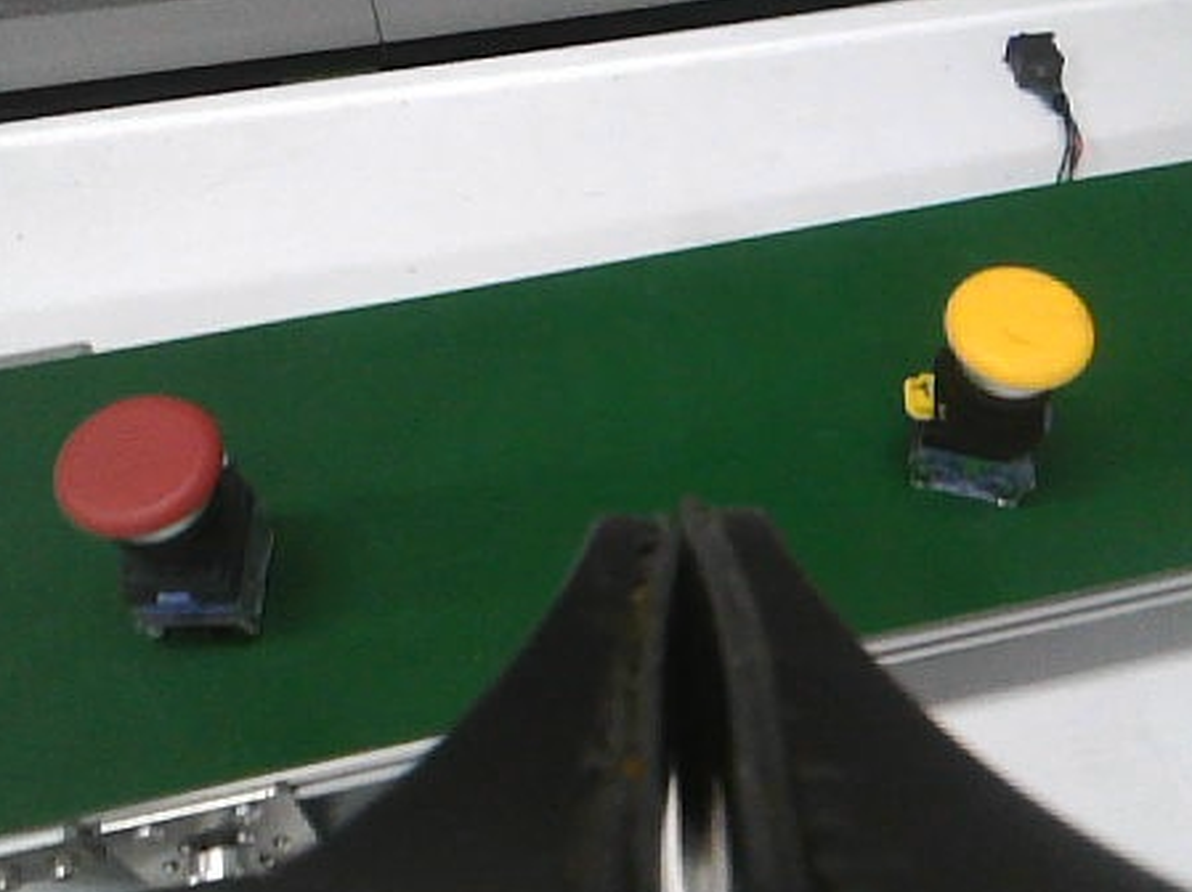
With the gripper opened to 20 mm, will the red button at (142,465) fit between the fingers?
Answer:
No
